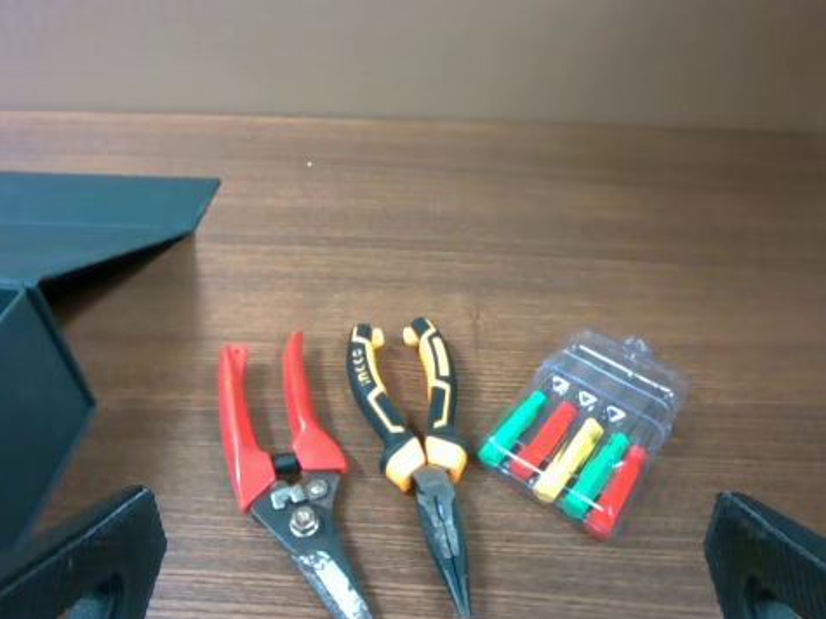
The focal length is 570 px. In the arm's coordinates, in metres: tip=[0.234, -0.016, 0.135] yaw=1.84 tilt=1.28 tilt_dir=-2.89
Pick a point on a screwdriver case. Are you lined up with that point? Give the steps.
Screwdriver case: pixel (571, 445)
Where the gripper would land if lowered vertically: below the image
Offset right in the image ≈ 0.075 m
Offset up in the image ≈ 0.117 m
Image right, in the arm's axes = (cos(yaw), sin(yaw)) = (cos(1.84), sin(1.84)) = (-0.266, 0.964)
Image up, in the arm's axes = (-sin(yaw), cos(yaw)) = (-0.964, -0.266)
Move = offset right × image right + offset up × image up = 0.075 × (-0.266, 0.964) + 0.117 × (-0.964, -0.266) = (-0.133, 0.041) m
Target = tip + move = (0.234, -0.016) + (-0.133, 0.041) = (0.101, 0.025) m
Length of the move = √((-0.133)² + 0.041²) = 0.139 m
Lined up (within 0.02 m)? 0.139 ≥ 0.02, so no
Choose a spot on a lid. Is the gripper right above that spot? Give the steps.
Lid: pixel (21, 226)
Where the gripper would land if lowered vertically: below the image
Offset right in the image ≈ -0.294 m
Offset up in the image ≈ 0.296 m
Image right, in the arm's axes = (cos(yaw), sin(yaw)) = (cos(1.84), sin(1.84)) = (-0.266, 0.964)
Image up, in the arm's axes = (-sin(yaw), cos(yaw)) = (-0.964, -0.266)
Move = offset right × image right + offset up × image up = -0.294 × (-0.266, 0.964) + 0.296 × (-0.964, -0.266) = (-0.207, -0.362) m
Target = tip + move = (0.234, -0.016) + (-0.207, -0.362) = (0.027, -0.378) m
Length of the move = √((-0.207)² + (-0.362)²) = 0.417 m
Lined up (within 0.02 m)? 0.417 ≥ 0.02, so no
